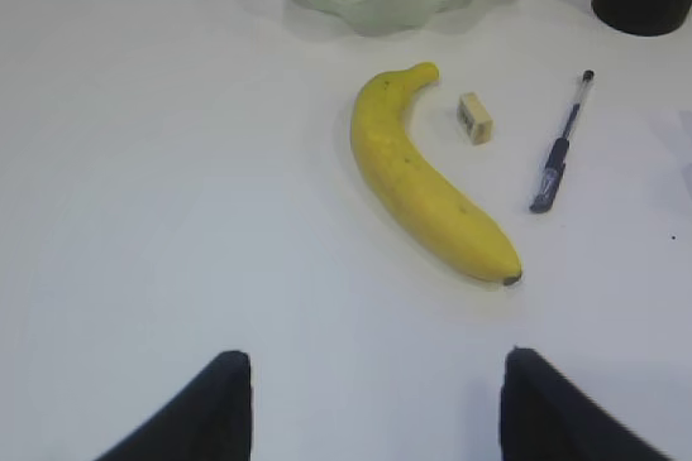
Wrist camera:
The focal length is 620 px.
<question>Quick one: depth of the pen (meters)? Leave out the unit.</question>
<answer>0.430</answer>
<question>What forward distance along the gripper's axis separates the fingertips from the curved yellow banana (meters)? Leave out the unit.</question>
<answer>0.256</answer>
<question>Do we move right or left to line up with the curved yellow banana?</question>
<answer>right</answer>
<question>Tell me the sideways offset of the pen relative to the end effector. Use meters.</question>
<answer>0.126 to the right</answer>
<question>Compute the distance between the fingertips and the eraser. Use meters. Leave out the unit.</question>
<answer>0.347</answer>
